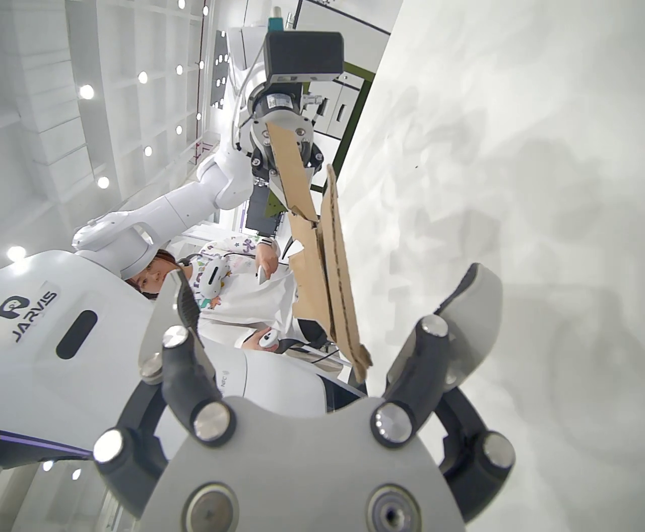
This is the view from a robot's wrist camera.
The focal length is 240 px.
* **pixel 348,125 distance to camera:** 1.111 meters
* **which nearer pixel 565,333 vs pixel 310,455:** Pixel 310,455
* **Euclidean distance pixel 310,455 to pixel 565,333:** 0.168 meters
* **deeper object, pixel 559,210 vs pixel 99,295:** Pixel 99,295
* **pixel 284,277 range from camera:** 0.973 meters
